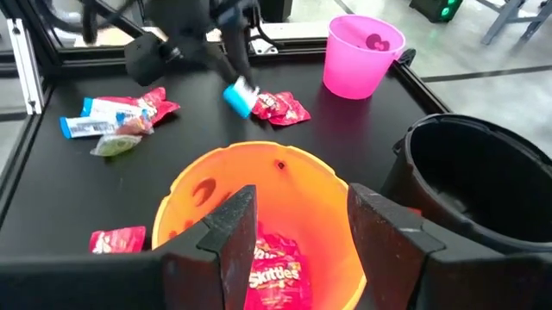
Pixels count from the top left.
Measured against the claw, the black bucket at pixel (x=470, y=176) lies right.
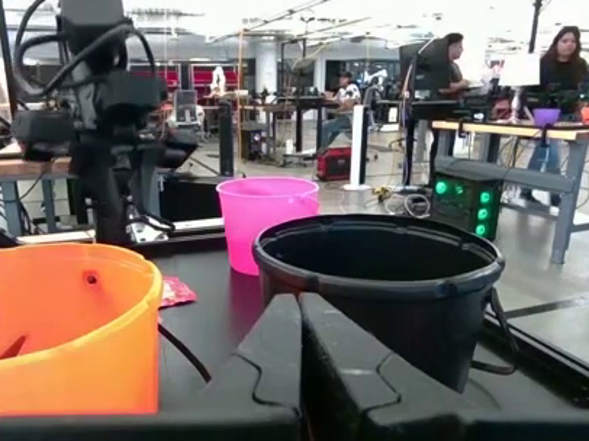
Measured against the claw, the black bucket at pixel (x=390, y=260) lies right.
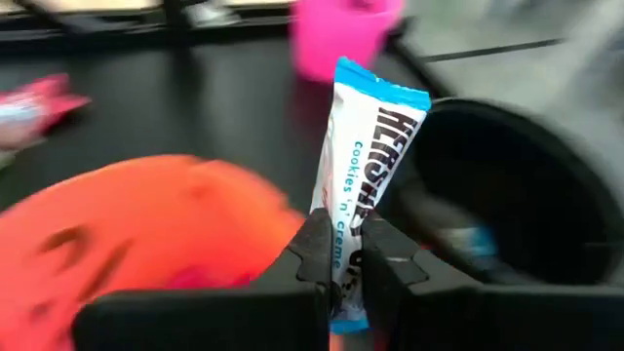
Measured against the claw, the black bucket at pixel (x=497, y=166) lies right.
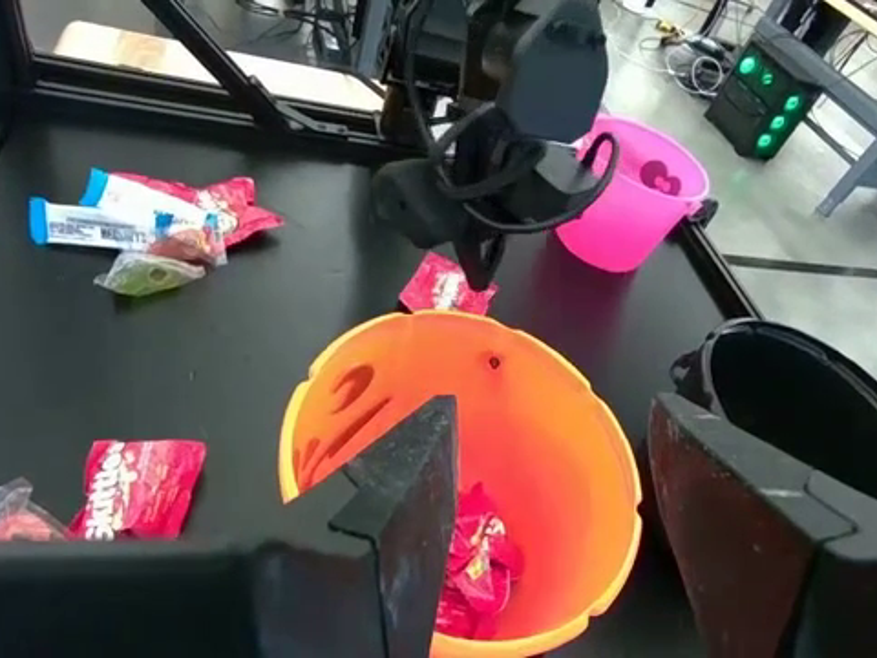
Measured against the claw, the black bucket at pixel (x=764, y=375) lies right.
